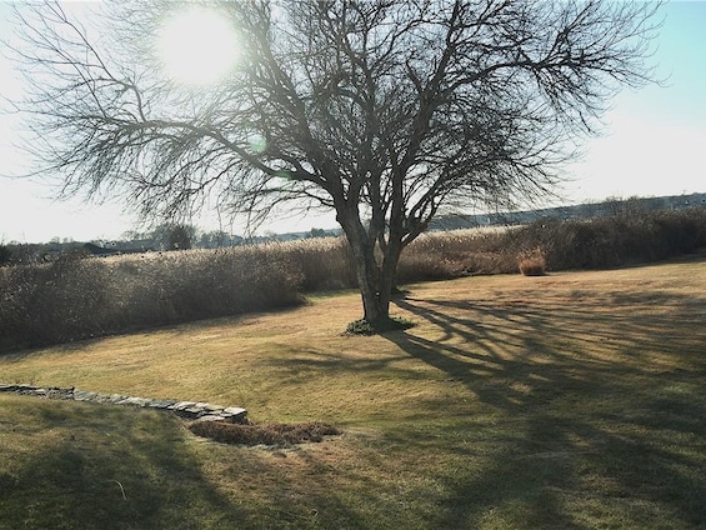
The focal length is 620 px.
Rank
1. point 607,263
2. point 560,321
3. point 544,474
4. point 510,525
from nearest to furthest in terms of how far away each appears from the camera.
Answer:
1. point 510,525
2. point 544,474
3. point 560,321
4. point 607,263

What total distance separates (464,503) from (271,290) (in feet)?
70.2

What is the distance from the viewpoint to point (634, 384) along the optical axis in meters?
7.98

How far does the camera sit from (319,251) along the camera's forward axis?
32.8m

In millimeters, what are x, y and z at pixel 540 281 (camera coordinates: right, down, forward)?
(7902, 711, 26226)

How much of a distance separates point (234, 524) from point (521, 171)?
1308 centimetres

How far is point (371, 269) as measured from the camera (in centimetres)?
1576

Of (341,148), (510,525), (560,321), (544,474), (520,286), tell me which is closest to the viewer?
(510,525)

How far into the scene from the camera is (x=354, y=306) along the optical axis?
22531 millimetres

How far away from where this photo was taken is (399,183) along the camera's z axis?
584 inches

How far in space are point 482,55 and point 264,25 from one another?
504cm

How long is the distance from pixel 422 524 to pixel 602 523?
4.00 ft

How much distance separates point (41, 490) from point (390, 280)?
12196 millimetres

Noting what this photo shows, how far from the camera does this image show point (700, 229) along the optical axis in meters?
36.2

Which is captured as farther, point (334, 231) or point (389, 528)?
point (334, 231)

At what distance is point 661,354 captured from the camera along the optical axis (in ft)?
31.0

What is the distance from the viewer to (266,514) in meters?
4.41

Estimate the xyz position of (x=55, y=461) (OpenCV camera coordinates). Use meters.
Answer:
(-2.32, 1.53, 4.87)

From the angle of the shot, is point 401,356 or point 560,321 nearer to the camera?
point 401,356

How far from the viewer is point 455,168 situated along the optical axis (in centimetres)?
1461

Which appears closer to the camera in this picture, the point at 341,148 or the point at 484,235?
the point at 341,148

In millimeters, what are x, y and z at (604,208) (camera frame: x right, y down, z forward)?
(17423, -3944, 43131)

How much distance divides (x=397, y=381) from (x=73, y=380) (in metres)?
6.40
